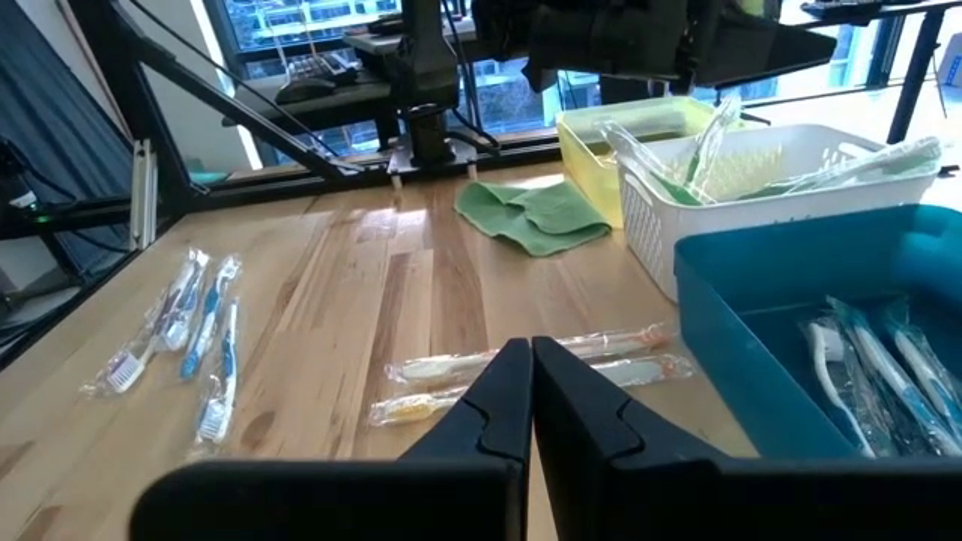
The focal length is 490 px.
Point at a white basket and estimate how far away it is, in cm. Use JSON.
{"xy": [767, 155], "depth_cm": 44.9}
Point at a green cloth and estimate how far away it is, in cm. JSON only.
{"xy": [546, 217], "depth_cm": 51.3}
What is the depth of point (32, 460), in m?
0.307
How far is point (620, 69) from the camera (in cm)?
30.0
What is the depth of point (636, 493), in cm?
4.9
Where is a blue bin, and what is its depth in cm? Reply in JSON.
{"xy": [869, 257], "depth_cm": 33.4}
